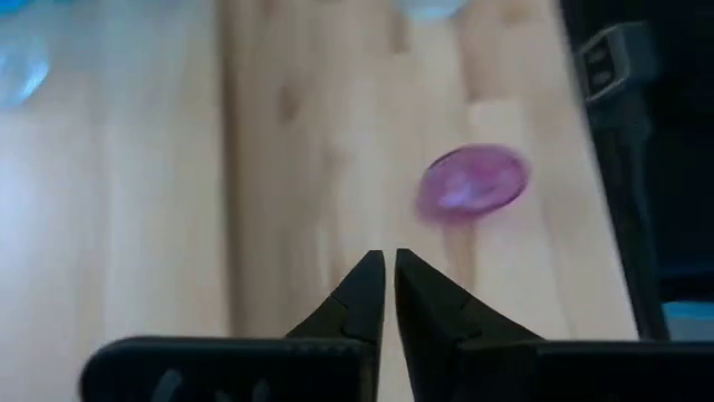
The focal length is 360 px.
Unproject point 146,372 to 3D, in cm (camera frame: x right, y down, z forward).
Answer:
(-2.1, 1.6, 3.5)

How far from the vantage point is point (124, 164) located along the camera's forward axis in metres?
0.275

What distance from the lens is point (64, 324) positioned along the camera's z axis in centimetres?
25.3

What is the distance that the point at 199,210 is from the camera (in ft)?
0.868

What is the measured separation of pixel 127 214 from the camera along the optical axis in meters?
0.267

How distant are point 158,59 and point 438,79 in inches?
9.31

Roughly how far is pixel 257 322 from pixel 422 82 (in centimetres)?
24.9

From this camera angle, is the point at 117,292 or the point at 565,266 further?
the point at 565,266

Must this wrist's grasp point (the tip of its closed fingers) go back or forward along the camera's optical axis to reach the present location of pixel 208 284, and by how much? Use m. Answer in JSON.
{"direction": "forward", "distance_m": 0.144}

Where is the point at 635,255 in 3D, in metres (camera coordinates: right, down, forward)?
(0.221, 0.041, 0.286)

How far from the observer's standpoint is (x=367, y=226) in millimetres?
301

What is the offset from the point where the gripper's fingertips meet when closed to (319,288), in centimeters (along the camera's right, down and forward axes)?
(-4.2, 5.0, 18.4)

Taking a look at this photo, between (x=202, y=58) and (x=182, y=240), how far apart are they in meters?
0.146

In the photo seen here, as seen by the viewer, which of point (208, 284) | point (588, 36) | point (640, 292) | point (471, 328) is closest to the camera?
point (471, 328)

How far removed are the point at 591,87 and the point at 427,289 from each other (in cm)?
29.9

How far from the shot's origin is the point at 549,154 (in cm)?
30.5

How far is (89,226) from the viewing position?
267 mm

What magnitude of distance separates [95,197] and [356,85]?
22.9 centimetres

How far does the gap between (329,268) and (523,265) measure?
0.513 feet

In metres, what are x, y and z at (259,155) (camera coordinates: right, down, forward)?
(-0.088, -0.042, 0.318)

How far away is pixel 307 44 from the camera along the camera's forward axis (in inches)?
13.26

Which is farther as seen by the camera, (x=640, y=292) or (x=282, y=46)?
(x=282, y=46)

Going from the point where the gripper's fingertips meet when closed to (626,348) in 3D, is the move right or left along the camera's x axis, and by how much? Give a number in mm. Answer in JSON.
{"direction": "right", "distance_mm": 16}

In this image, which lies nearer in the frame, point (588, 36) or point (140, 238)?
point (140, 238)

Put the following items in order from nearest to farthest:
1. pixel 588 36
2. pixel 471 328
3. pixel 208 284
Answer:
pixel 471 328 → pixel 208 284 → pixel 588 36

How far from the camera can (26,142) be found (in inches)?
11.14

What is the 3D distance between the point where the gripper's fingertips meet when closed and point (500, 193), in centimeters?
14.0
